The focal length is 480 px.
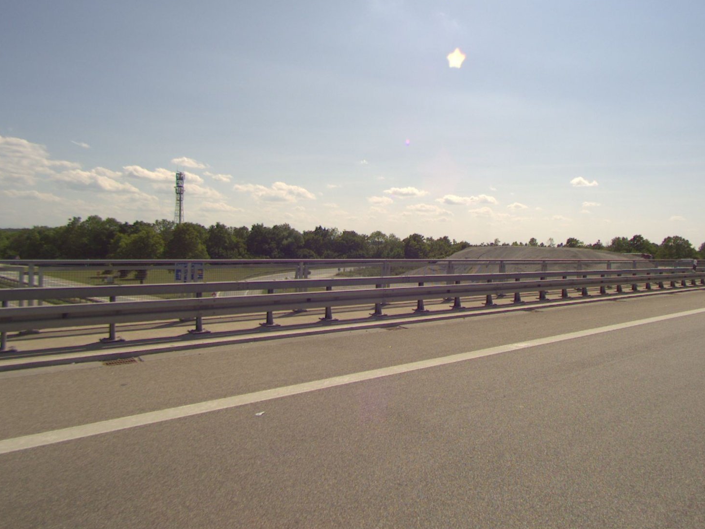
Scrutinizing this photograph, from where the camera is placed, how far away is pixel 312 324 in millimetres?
9403

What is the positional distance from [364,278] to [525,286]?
5689 mm

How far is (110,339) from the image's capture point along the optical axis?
7.53m

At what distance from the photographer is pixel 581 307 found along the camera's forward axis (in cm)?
1343

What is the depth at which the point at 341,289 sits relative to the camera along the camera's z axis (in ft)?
37.2

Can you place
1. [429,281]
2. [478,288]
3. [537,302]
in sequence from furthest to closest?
1. [537,302]
2. [478,288]
3. [429,281]

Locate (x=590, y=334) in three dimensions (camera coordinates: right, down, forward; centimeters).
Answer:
(447, 126, 891)

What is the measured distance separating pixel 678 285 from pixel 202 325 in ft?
68.9

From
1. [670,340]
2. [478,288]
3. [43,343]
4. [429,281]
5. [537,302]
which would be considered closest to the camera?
[43,343]

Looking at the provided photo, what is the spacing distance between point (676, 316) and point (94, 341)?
12.4 m

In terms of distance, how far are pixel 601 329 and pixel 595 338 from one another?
1.20 m

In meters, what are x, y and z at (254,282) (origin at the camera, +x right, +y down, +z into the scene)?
(-1.77, 0.31, 8.89)

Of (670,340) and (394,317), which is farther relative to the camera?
(394,317)

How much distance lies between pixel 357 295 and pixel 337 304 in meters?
0.58

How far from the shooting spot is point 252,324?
9124 mm

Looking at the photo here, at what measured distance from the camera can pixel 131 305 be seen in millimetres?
7435

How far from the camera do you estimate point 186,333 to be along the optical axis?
26.7 ft

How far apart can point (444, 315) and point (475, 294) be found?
1664 mm

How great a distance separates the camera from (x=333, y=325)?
9.28m

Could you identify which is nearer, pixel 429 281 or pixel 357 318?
pixel 357 318

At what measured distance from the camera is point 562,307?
528 inches

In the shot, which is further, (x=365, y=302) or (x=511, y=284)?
(x=511, y=284)

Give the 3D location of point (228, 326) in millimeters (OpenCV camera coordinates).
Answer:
(-2235, 1087, 8912)
